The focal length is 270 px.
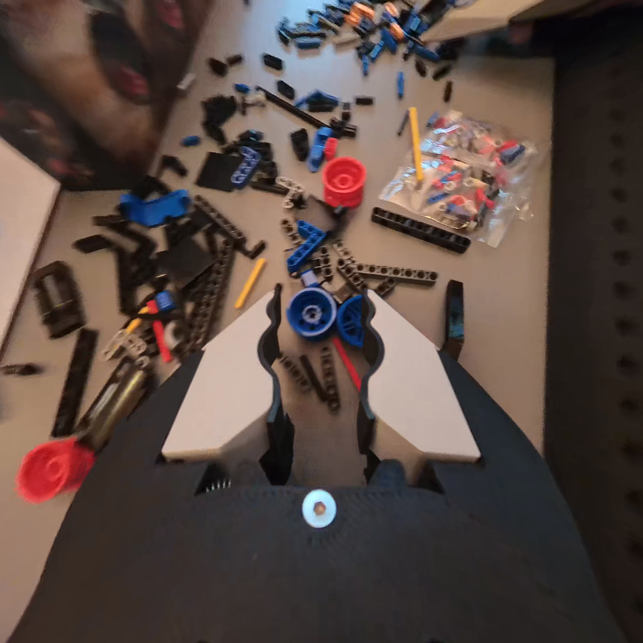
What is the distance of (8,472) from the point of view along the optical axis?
0.173 m

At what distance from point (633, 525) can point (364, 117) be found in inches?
11.99

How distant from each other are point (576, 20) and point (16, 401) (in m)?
0.507

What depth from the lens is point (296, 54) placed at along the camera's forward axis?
0.821 feet

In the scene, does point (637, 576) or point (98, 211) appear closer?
point (637, 576)

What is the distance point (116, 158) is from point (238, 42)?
6.99 inches

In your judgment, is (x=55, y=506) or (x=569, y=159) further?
(x=569, y=159)

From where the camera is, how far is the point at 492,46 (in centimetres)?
23.3

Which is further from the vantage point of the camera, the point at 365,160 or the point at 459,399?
the point at 365,160

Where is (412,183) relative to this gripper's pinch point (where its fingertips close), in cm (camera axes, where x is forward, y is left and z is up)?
(5.1, -6.8, 8.8)

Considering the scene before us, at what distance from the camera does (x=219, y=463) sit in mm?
62

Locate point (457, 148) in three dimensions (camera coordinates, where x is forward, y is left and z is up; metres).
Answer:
(0.202, -0.101, 0.130)

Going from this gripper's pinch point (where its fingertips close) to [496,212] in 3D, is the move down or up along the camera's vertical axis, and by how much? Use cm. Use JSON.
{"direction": "up", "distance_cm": 6.1}

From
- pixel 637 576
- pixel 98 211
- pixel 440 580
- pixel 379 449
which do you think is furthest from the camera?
pixel 98 211

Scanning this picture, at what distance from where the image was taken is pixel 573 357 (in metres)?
0.153

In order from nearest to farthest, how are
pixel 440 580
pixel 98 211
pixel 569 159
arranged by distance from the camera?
pixel 440 580, pixel 569 159, pixel 98 211

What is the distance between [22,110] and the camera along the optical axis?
0.161 m

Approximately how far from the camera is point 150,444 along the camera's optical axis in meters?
0.064

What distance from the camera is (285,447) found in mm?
162

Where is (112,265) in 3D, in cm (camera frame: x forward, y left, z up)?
(20.8, 16.1, 4.3)

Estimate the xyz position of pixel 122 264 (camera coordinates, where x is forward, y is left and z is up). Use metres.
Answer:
(0.199, 0.147, 0.042)

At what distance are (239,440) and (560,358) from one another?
0.603 feet

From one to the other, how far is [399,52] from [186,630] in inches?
14.12

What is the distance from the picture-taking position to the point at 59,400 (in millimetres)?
175

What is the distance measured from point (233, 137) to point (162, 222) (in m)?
0.096

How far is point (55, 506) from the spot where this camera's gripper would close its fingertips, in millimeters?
209

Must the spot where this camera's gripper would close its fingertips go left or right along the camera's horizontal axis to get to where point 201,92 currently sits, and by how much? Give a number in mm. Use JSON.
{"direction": "left", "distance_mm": 110}
